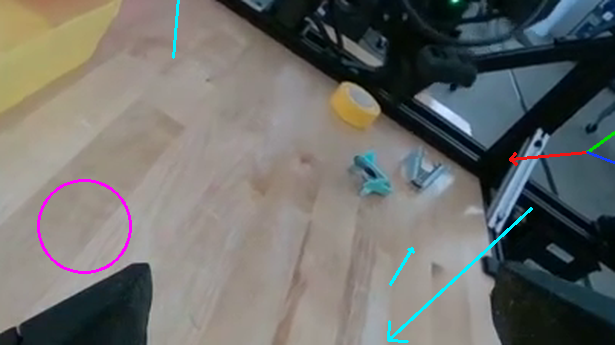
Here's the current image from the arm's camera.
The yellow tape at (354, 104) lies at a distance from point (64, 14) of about 33.7 centimetres.
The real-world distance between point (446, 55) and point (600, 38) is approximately 27.1 centimetres.
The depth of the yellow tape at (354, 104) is 61.7 centimetres.
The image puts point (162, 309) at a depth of 30.3 centimetres.
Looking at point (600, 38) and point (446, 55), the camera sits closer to point (446, 55).
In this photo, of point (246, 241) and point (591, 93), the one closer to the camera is point (246, 241).
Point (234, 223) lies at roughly 39.2 centimetres from the camera.
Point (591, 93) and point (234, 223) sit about 51.1 centimetres from each other.
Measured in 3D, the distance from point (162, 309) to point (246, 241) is 9.9 centimetres.
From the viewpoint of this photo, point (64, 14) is 42.8 centimetres away.
